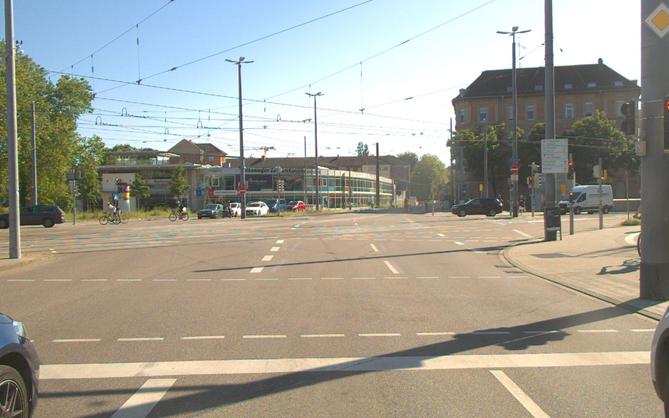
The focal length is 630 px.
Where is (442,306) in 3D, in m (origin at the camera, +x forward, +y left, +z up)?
(9.59, -1.64, -1.41)

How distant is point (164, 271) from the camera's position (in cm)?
1461

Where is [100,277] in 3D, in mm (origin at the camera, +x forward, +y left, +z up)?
(13238, 4936, -1382)

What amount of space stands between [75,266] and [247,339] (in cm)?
969

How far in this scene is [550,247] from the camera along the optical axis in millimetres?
20643

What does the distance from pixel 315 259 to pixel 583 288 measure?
25.6 ft

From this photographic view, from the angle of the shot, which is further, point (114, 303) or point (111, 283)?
point (111, 283)

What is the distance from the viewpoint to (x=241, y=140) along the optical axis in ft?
187

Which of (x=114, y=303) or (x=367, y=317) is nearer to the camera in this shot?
(x=367, y=317)

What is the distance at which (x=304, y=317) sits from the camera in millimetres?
8639

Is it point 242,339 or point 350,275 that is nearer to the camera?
point 242,339

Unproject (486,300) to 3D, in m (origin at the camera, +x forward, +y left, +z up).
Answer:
(10.32, -2.47, -1.42)

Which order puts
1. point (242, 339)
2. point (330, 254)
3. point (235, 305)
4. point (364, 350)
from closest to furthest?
1. point (364, 350)
2. point (242, 339)
3. point (235, 305)
4. point (330, 254)

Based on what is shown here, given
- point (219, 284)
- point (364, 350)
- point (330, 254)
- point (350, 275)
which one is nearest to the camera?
point (364, 350)

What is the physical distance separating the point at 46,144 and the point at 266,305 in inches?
2891

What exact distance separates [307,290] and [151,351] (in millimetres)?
5054

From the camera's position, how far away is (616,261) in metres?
15.8

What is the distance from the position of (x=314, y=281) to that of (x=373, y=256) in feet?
19.3

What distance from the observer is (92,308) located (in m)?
9.25

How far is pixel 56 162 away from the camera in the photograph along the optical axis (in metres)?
73.4

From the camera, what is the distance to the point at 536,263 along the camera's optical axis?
16.4m

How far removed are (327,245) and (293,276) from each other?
28.1 feet

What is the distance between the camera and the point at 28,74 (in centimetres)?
7220
